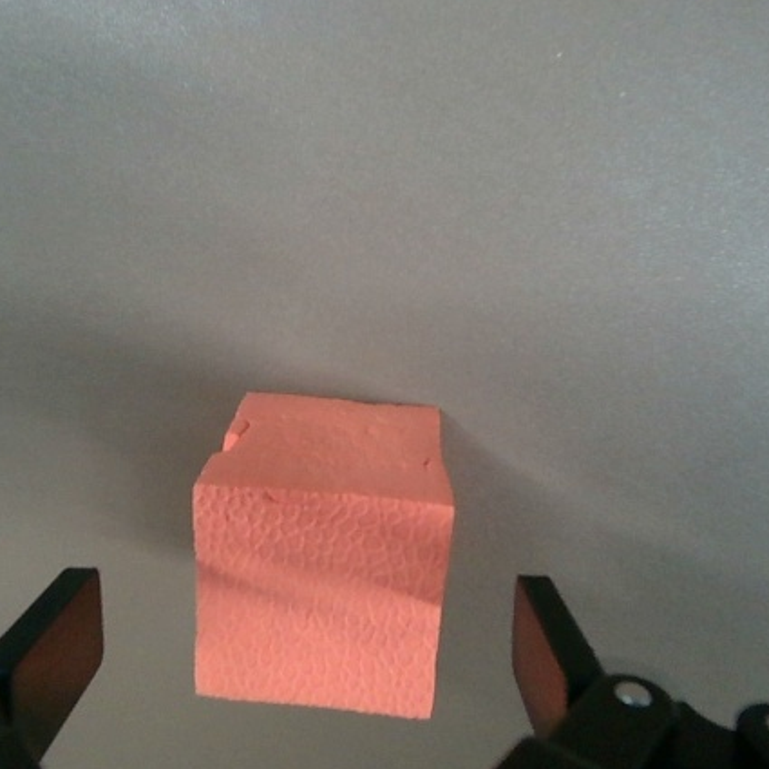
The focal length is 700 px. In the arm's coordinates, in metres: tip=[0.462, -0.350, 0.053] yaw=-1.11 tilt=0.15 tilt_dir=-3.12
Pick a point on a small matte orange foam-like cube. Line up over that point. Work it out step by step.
Small matte orange foam-like cube: pixel (324, 509)
Spot straight below the gripper: (309, 614)
Gap right in the picture ~ 0.005 m
Gap up in the picture ~ 0.028 m
Picture right, in the arm's axes = (cos(yaw), sin(yaw)) = (cos(-1.11), sin(-1.11)) = (0.445, -0.896)
Picture up, in the arm's axes = (-sin(yaw), cos(yaw)) = (0.896, 0.445)
Move = gap right * picture right + gap up * picture up = 0.005 * (0.445, -0.896) + 0.028 * (0.896, 0.445) = (0.027, 0.008) m
Goal = tip + move = (0.462, -0.350) + (0.027, 0.008) = (0.489, -0.342) m
Distance to move = sqrt(0.027**2 + 0.008**2) = 0.028 m
Already lined up (within 0.02 m)? 0.028 >= 0.02, so no
